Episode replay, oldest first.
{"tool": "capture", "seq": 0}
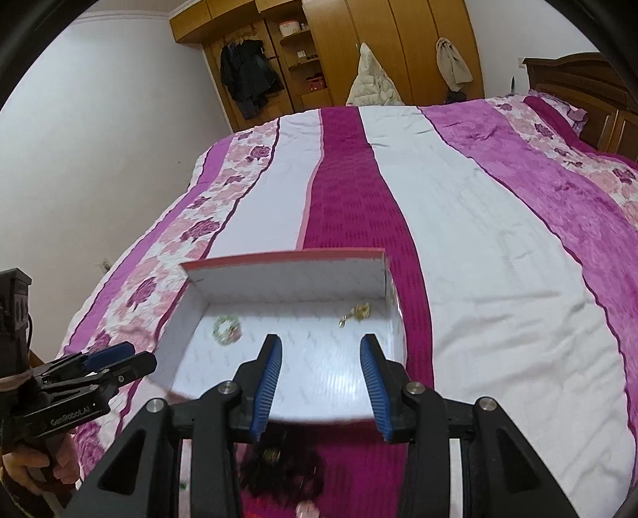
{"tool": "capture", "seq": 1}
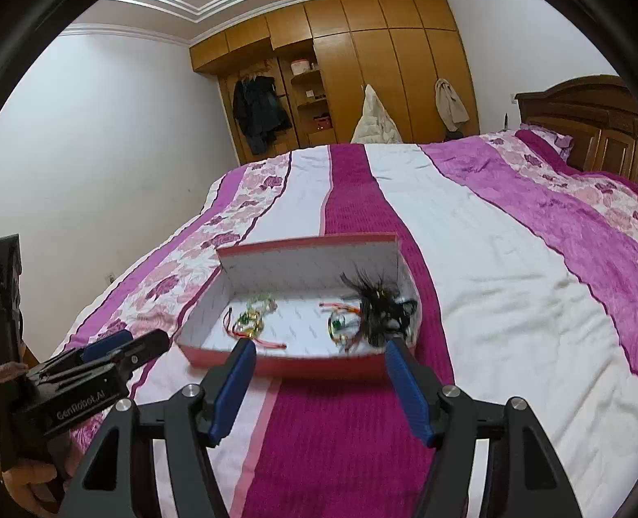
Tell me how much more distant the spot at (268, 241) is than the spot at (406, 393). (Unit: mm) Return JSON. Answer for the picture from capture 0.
{"estimate_mm": 382}
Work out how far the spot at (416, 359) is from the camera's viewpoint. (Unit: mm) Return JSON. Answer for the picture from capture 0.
{"estimate_mm": 219}
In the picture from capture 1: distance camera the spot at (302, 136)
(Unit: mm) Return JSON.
{"estimate_mm": 2805}
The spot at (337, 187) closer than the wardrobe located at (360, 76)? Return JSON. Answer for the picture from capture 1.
{"estimate": true}
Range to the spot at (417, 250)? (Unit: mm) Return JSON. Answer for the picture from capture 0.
{"estimate_mm": 338}
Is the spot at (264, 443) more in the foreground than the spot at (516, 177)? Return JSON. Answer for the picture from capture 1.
{"estimate": true}
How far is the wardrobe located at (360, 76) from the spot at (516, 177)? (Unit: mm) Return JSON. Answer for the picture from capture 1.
{"estimate_mm": 1960}
